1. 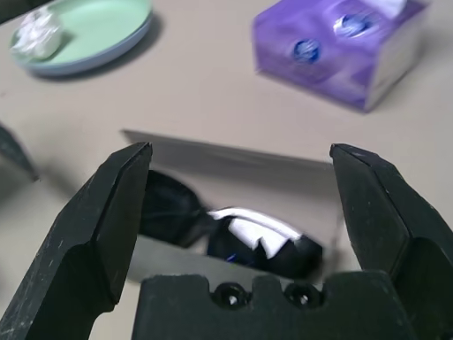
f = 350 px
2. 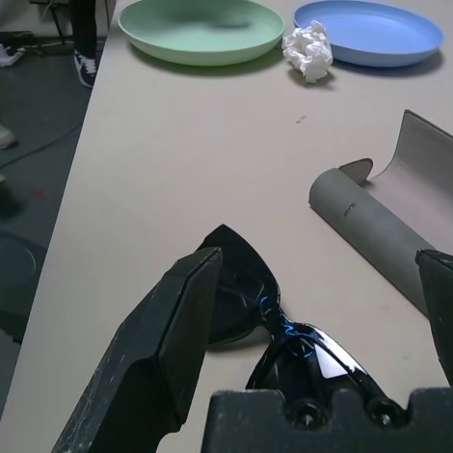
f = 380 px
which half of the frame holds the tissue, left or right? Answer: right
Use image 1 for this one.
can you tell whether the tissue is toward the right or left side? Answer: left
